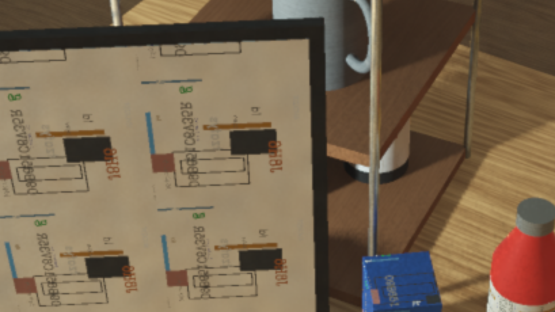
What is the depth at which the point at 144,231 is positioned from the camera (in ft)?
2.61

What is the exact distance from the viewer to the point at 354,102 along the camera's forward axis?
110.0 centimetres

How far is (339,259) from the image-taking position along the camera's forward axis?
1191mm

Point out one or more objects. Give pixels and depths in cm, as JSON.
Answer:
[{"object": "bottle", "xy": [525, 303], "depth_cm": 100.9}]

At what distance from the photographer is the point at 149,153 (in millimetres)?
758

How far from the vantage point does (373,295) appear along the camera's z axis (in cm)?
105.3

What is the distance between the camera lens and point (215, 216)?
0.79 meters

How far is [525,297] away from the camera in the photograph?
39.59 inches
